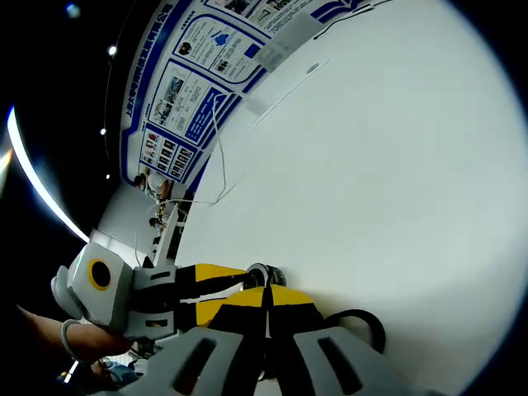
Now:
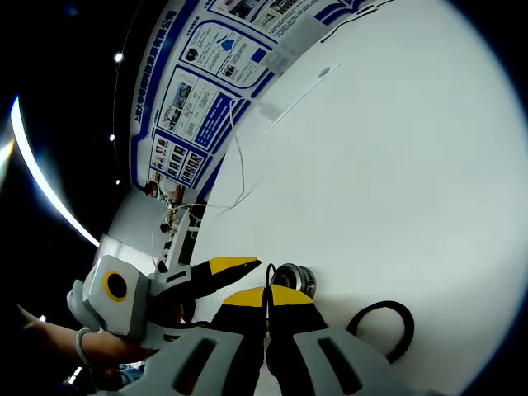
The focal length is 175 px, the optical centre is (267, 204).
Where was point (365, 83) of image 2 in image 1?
[351, 80]
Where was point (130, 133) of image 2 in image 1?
[121, 127]
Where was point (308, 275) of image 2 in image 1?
[278, 275]
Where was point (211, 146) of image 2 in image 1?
[201, 141]
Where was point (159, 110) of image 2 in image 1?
[150, 103]
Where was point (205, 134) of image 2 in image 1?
[195, 129]
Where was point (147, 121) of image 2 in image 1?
[138, 115]
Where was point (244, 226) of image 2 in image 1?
[224, 223]
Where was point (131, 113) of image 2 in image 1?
[123, 106]
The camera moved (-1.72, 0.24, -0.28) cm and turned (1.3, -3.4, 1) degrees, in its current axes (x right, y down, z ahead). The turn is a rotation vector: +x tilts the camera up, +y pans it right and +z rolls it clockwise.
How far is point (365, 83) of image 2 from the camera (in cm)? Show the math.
In image 1: (351, 80)
Lens distortion: too large to triangulate
Depth ≈ 17.6 cm
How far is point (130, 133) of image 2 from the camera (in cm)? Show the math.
In image 1: (121, 127)
Lens distortion: too large to triangulate
Depth ≈ 231.5 cm
